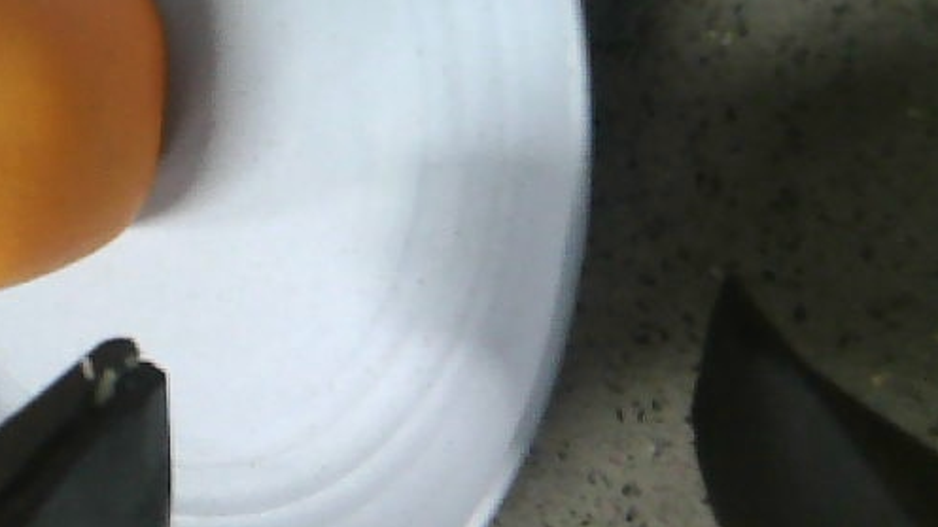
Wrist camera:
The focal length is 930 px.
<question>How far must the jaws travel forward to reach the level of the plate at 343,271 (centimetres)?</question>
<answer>6.1 cm</answer>
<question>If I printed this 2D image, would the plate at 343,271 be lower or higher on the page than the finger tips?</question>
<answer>higher</answer>
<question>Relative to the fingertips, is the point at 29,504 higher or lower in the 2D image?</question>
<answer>lower</answer>
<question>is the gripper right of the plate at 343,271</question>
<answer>yes</answer>
